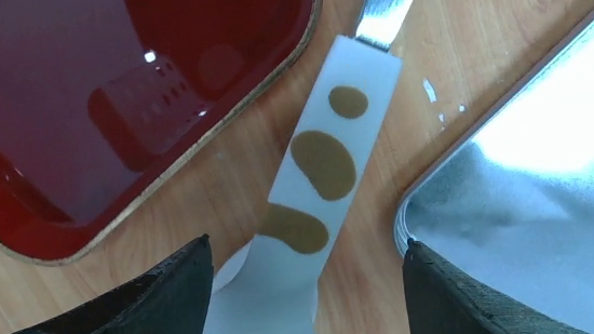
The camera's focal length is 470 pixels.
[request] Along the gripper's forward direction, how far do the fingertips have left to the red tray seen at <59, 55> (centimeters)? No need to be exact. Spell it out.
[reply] Seven centimetres
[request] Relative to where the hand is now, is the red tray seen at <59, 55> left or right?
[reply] Left
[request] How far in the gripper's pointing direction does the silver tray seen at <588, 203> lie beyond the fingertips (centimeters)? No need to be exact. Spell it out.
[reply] Three centimetres
